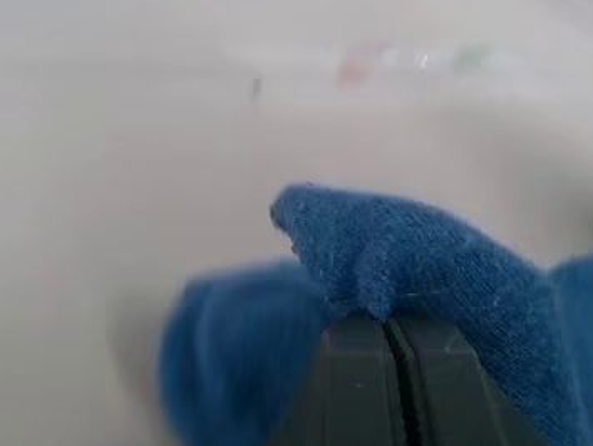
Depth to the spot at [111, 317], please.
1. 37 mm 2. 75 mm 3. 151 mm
3
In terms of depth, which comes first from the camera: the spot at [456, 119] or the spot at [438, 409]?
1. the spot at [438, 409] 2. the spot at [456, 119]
1
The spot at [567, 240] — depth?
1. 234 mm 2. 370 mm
1
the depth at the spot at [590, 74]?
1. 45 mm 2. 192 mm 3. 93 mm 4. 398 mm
4
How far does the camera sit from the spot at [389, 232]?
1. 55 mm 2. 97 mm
2
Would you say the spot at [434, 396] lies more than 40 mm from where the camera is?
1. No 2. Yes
2
